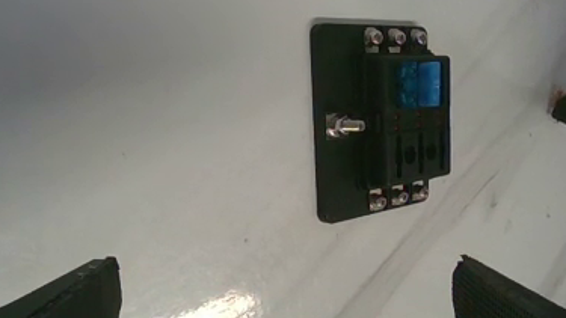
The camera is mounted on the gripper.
the small blue fuse at (430, 71) side-to-side offset from the fingertips ... Right: 6.9 centimetres.
sensor-to-small blue fuse at (430, 71) distance ... 25.4 centimetres.
